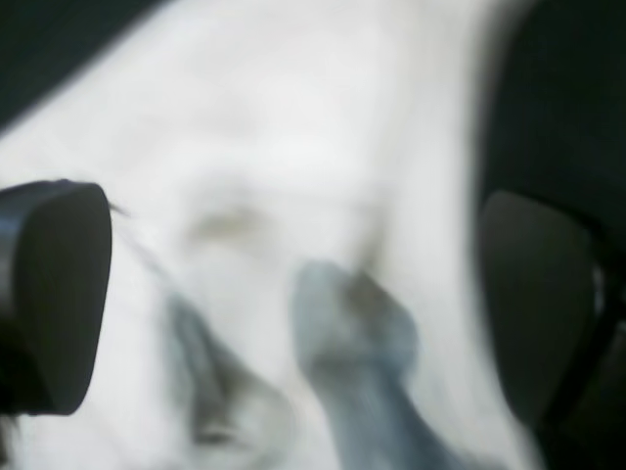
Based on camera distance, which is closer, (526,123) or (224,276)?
(526,123)

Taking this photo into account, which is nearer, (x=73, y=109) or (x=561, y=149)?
(x=561, y=149)

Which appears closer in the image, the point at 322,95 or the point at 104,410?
the point at 322,95

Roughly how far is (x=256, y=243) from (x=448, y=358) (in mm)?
79

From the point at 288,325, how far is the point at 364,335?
0.099ft

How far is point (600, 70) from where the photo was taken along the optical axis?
0.140 meters

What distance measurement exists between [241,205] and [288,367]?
62 mm

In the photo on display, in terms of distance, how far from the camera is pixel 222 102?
0.691 feet

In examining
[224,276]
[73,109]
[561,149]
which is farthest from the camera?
[73,109]

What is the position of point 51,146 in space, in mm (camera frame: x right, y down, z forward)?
(-144, -48, 293)

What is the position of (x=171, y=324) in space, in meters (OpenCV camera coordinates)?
(-0.060, 0.038, 0.223)

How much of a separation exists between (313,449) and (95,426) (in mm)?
135

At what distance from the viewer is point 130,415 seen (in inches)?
9.43

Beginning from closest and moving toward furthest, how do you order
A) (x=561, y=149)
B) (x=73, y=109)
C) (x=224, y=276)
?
(x=561, y=149)
(x=224, y=276)
(x=73, y=109)

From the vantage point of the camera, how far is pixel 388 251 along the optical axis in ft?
0.540

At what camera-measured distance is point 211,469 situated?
20.9 cm

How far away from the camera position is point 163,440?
0.226m

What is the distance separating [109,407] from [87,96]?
0.155m

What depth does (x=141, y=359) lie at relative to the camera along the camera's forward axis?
236 millimetres

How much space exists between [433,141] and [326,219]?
4.2cm

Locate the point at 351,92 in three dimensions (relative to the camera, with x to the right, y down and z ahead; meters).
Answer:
(0.012, -0.046, 0.177)

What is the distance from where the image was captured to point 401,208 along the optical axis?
16.4 centimetres

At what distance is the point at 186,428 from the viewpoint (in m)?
0.218
